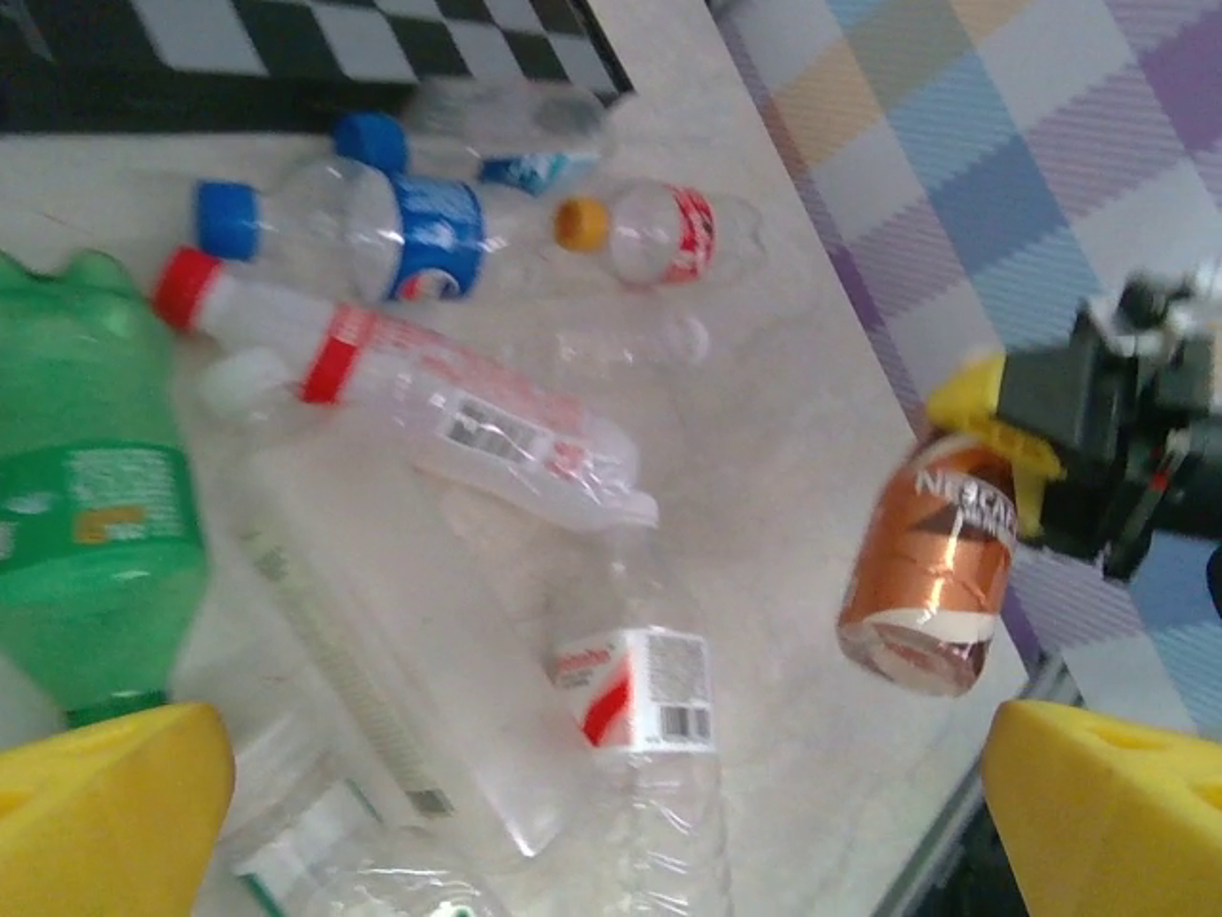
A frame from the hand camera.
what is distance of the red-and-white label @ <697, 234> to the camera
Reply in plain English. 45.1 cm, roughly.
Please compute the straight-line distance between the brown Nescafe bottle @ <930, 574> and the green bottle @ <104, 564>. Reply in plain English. Roughly 27.7 cm.
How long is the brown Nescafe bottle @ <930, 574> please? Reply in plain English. About 10.7 cm, I think.
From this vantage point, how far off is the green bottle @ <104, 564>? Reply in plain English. Depth: 20.1 cm.
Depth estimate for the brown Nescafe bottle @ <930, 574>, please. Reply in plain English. It's about 28.8 cm away.
